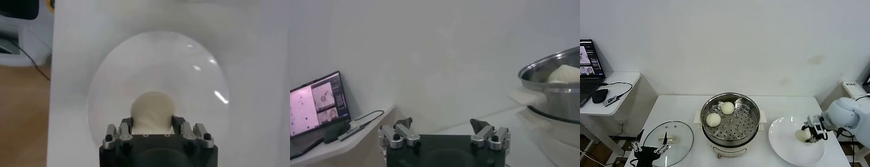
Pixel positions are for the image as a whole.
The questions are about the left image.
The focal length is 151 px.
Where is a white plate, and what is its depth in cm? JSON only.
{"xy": [109, 77], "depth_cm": 29.3}
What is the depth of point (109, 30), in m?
0.307
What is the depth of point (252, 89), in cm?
39.8
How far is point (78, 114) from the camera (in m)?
0.301
